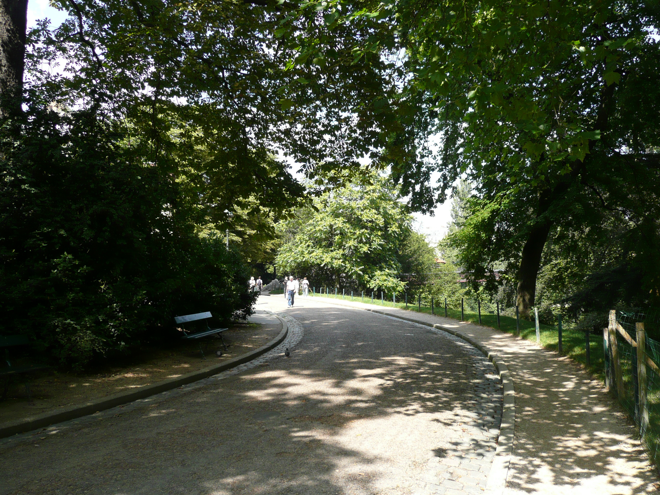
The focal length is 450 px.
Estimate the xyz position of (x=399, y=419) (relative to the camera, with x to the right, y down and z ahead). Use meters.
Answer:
(0.95, 2.35, 6.02)

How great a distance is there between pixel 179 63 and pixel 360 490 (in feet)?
31.4

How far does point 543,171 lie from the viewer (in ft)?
30.9

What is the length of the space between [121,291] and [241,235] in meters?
33.9

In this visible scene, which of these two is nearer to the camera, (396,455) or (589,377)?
(396,455)

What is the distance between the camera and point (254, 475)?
170 inches

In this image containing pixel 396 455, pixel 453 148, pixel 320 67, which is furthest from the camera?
pixel 453 148

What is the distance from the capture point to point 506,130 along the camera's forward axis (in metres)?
7.83

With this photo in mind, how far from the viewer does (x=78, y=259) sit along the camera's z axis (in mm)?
7961

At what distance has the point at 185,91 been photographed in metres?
11.3

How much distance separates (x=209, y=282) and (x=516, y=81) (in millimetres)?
8774

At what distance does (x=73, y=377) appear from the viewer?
7974 millimetres

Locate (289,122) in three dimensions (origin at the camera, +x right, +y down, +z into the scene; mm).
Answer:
(-995, -3124, 11197)

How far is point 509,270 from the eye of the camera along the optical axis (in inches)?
745

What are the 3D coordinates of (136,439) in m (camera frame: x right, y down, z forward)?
(-2.32, 2.30, 5.39)

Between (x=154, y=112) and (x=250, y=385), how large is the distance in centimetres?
748

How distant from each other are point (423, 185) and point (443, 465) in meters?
16.4

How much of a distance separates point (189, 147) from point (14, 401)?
791cm

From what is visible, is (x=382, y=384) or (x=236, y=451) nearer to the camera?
(x=236, y=451)

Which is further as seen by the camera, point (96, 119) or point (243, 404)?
point (96, 119)

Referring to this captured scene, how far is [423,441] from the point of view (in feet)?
17.3

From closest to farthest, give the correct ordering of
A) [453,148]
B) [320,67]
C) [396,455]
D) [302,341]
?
1. [396,455]
2. [320,67]
3. [302,341]
4. [453,148]

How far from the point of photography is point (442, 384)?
7.96m
